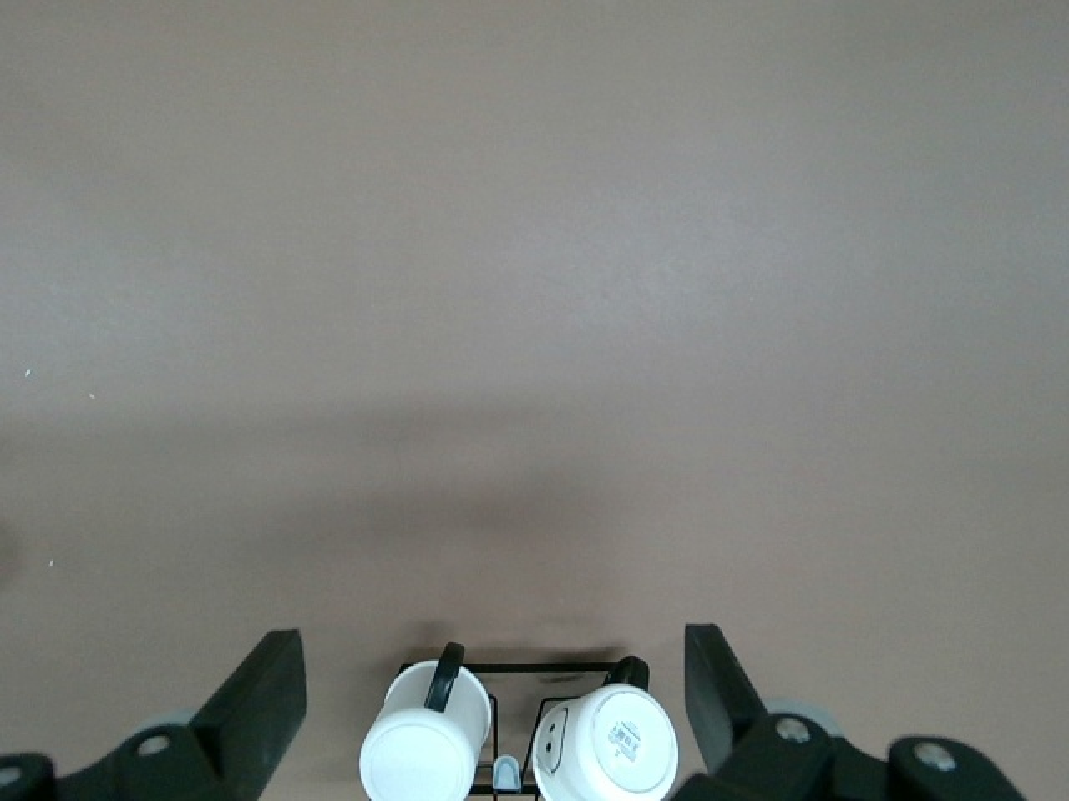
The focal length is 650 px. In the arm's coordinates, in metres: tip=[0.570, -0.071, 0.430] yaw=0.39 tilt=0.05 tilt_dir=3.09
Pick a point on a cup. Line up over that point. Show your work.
Cup: at (421, 750)
Where the gripper would land: (544, 422)
Offset right in the image ≈ -0.088 m
Offset up in the image ≈ -0.222 m
Image right, in the arm's axes = (cos(yaw), sin(yaw)) = (cos(0.39), sin(0.39)) = (0.925, 0.380)
Image up, in the arm's axes = (-sin(yaw), cos(yaw)) = (-0.380, 0.925)
Move = offset right × image right + offset up × image up = -0.088 × (0.925, 0.380) + (-0.222) × (-0.380, 0.925) = (0.003, -0.239) m
New position = tip + move = (0.570, -0.071) + (0.003, -0.239) = (0.573, -0.310) m
Length of the move = √(0.003² + (-0.239)²) = 0.239 m
Lined up before moving (within 0.02 m)? 0.239 ≥ 0.02, so no
